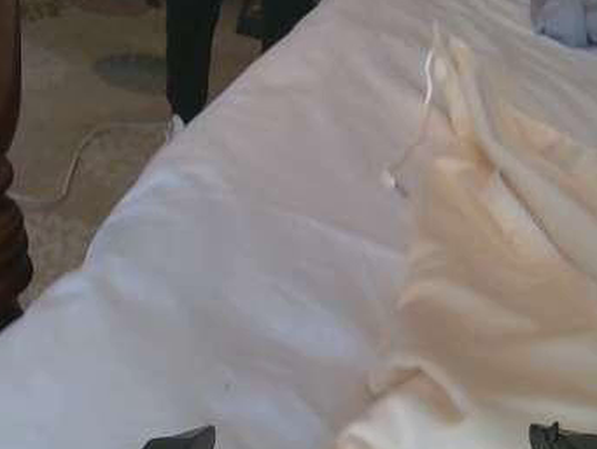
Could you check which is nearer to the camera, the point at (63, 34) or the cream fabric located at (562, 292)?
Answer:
The cream fabric located at (562, 292).
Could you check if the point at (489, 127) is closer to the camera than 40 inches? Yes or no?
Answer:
Yes.
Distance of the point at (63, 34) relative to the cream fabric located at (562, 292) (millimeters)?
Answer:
2431 millimeters.
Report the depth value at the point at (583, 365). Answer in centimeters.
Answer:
29.7 centimeters.
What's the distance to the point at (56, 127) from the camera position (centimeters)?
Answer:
186.6 centimeters.
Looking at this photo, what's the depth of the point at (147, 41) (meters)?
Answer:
2.605 meters.
